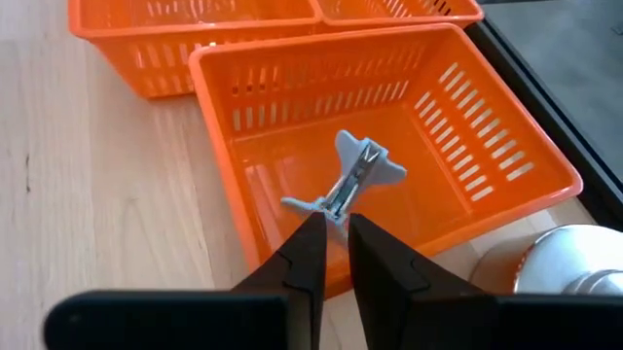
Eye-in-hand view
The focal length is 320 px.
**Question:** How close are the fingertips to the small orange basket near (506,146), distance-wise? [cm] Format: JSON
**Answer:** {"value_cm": 11.6}

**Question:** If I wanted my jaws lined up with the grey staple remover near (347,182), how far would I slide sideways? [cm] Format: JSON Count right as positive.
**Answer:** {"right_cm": 0.5}

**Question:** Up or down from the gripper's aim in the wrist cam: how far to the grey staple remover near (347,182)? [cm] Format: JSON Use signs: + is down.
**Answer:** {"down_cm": -0.5}

